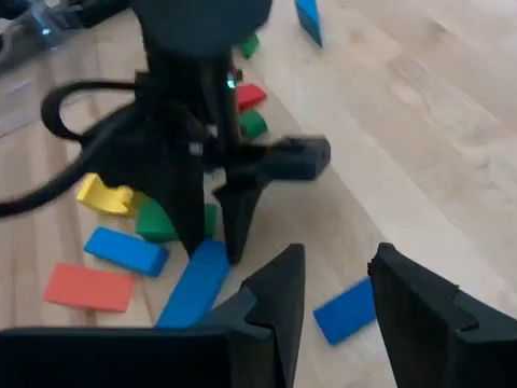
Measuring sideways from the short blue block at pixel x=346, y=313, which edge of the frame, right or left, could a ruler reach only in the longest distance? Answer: Left.
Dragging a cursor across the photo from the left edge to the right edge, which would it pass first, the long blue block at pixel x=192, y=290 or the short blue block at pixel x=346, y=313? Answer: The long blue block.
